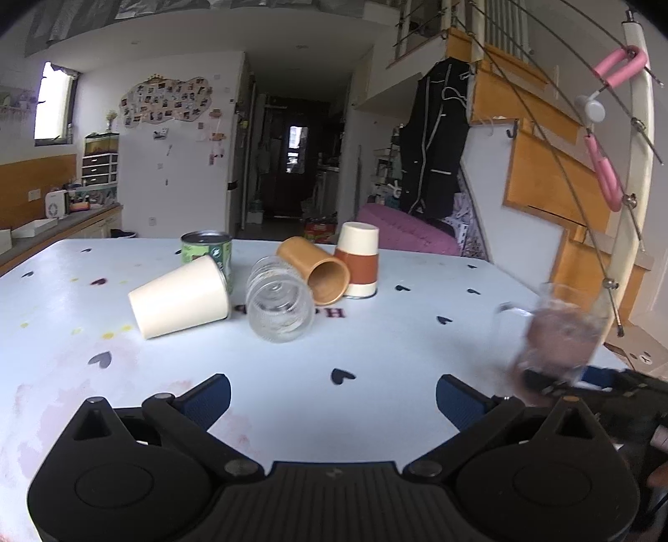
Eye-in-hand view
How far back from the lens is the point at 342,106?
11.1ft

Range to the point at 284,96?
12.2ft

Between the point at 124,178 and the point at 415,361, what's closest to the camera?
The point at 415,361

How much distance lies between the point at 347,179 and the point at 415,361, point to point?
8.8ft

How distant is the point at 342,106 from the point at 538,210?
11.9ft

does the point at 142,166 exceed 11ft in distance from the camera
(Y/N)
N

